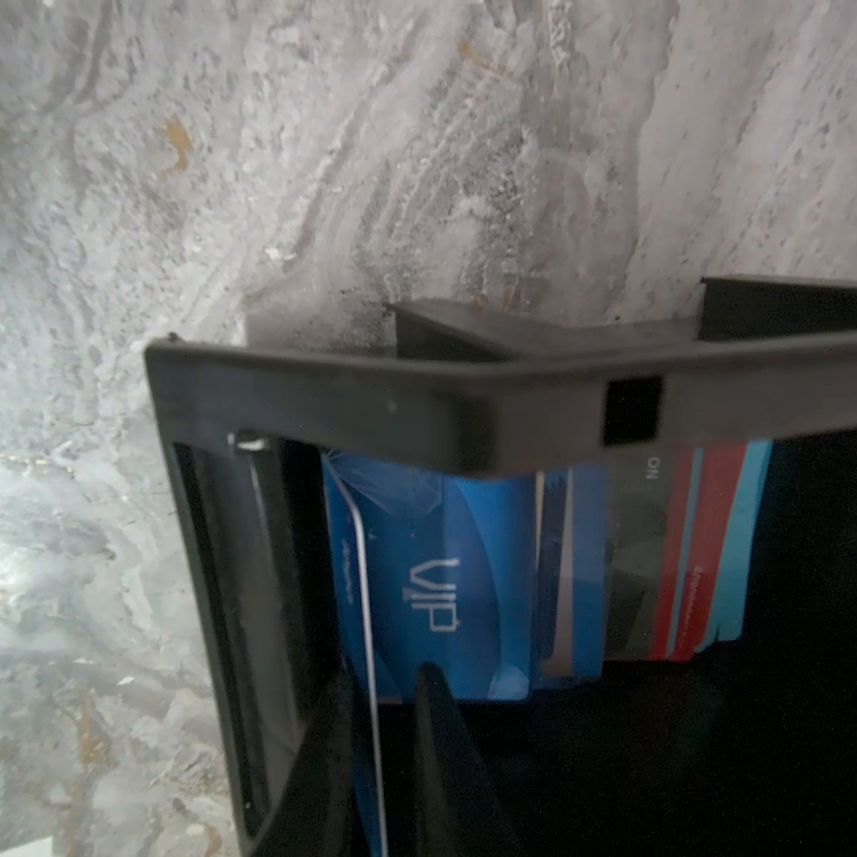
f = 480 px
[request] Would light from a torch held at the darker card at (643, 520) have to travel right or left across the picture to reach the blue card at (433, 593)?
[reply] Left.
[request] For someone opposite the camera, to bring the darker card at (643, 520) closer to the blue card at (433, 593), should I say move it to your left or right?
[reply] Right.
